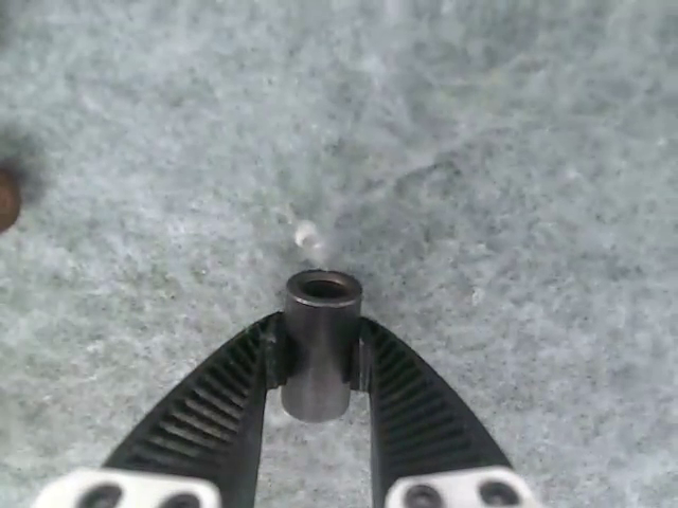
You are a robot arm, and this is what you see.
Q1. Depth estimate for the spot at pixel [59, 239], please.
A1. Its depth is about 0.119 m.

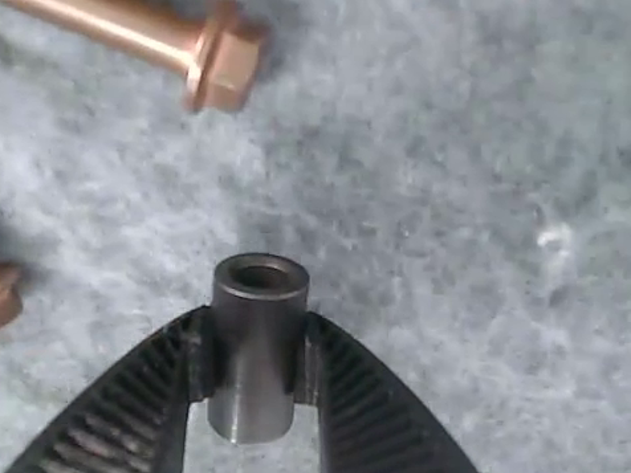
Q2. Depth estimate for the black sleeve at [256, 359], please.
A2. Its depth is about 0.112 m.

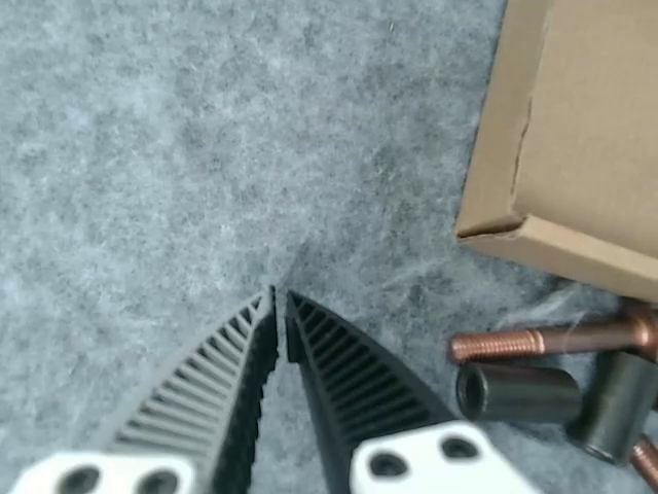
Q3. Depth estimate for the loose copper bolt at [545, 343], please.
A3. Its depth is about 0.151 m.

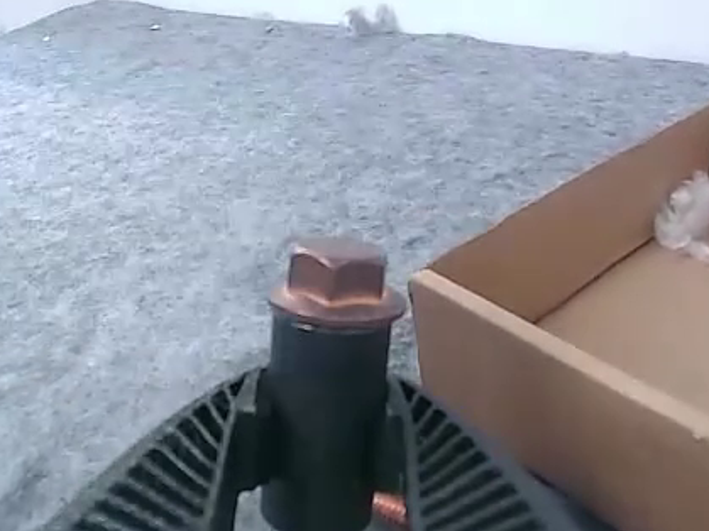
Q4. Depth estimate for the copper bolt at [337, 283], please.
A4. Its depth is about 0.109 m.

